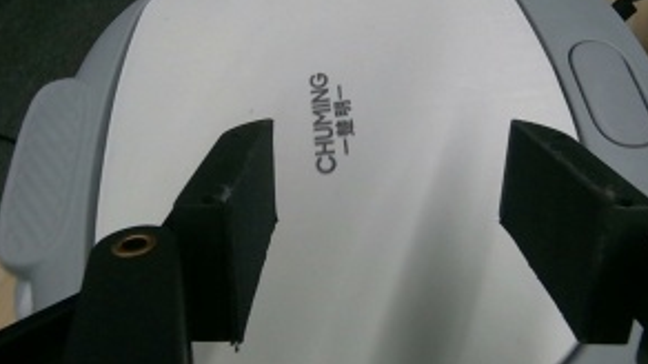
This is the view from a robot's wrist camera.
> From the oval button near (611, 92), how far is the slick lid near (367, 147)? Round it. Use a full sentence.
The slick lid near (367, 147) lies at a distance from the oval button near (611, 92) of about 3 inches.
